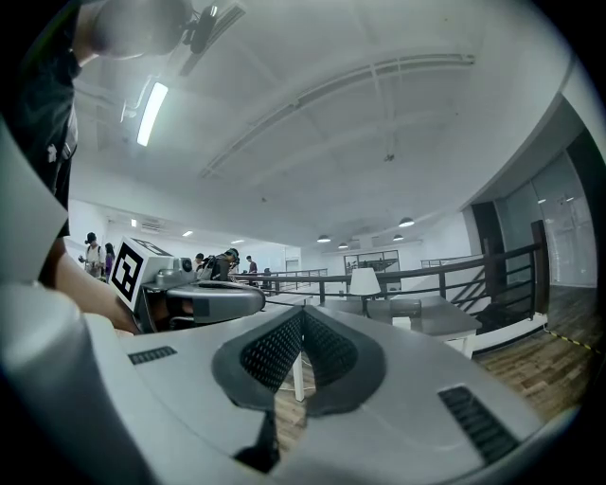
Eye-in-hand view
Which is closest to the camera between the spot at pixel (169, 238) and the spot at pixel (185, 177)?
The spot at pixel (185, 177) is closer to the camera.
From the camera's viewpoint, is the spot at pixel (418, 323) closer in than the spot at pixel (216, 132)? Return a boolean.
true
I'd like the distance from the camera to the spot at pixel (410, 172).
That's 11.8 feet.
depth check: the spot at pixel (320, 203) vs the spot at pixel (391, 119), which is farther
The spot at pixel (320, 203), by depth.
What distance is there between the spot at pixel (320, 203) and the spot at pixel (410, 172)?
The distance is about 10.6 feet.
